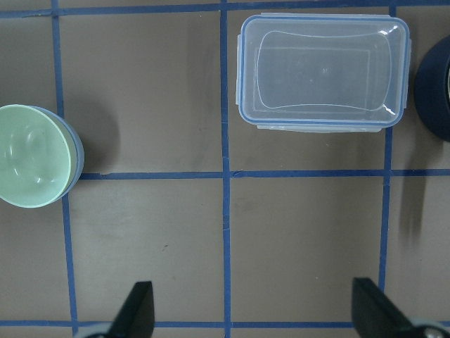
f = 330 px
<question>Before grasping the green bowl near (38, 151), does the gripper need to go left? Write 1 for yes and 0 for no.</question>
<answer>1</answer>
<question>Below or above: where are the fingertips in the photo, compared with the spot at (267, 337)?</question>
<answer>Above.</answer>
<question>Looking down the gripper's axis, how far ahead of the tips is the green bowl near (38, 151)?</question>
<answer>0.326 meters.</answer>
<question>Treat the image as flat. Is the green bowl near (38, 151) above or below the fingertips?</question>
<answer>Above.</answer>
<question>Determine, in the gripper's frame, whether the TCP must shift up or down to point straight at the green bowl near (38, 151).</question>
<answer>Up.</answer>
